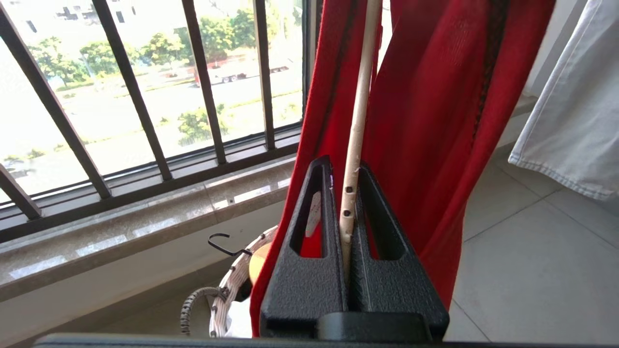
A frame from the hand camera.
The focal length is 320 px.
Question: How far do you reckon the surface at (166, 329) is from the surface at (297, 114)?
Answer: Somewhere around 692 millimeters.

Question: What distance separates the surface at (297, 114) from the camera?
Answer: Its depth is about 930 millimeters.

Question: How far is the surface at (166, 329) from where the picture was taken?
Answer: The surface at (166, 329) sits about 826 millimeters away.

